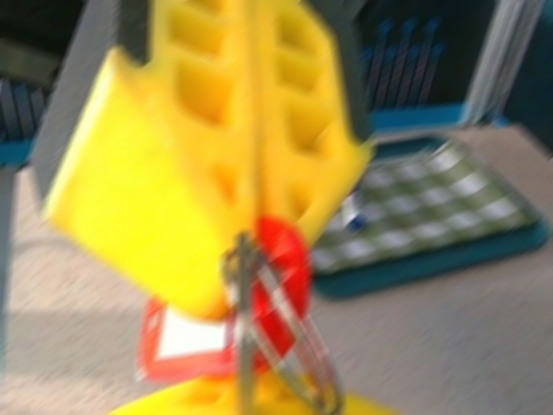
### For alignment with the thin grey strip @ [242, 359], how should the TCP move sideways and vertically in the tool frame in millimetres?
1 mm to the left, 22 mm up

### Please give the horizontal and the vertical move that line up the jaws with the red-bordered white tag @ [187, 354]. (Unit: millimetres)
10 mm to the left, 5 mm up

